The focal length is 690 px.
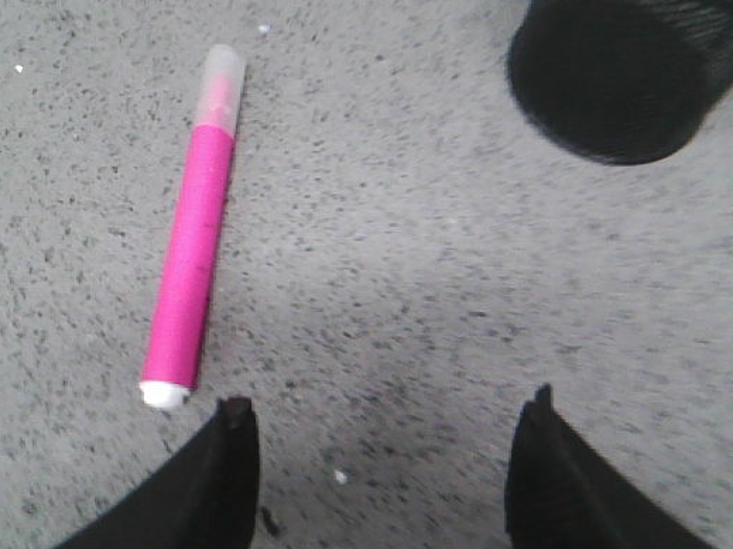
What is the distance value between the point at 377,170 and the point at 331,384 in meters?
0.08

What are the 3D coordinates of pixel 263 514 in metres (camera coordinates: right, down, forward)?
(-0.032, 0.075, 0.223)

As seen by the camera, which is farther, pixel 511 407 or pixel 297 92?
pixel 297 92

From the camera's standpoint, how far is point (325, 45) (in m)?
0.28

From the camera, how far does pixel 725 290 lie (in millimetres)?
254

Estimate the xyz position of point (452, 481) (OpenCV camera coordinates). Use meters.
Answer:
(0.028, 0.067, 0.228)

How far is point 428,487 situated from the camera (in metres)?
0.23

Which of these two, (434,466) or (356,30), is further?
(356,30)

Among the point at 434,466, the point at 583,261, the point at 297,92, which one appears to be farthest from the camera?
the point at 297,92

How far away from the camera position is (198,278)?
0.779 ft

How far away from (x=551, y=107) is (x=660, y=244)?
66mm

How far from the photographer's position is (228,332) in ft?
0.80

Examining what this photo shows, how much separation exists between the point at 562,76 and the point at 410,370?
121 millimetres

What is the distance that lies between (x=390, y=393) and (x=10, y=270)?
13.8 centimetres

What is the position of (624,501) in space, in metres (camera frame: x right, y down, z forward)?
(0.031, 0.027, 0.083)

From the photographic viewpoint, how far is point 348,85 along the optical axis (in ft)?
0.92

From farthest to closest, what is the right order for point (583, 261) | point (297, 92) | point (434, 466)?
point (297, 92)
point (583, 261)
point (434, 466)

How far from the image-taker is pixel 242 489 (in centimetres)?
9.9

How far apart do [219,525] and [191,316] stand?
151mm

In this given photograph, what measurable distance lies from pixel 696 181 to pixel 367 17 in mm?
149

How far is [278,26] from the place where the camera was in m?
0.29

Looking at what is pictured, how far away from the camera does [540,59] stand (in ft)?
0.85

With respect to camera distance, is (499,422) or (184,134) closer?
(499,422)
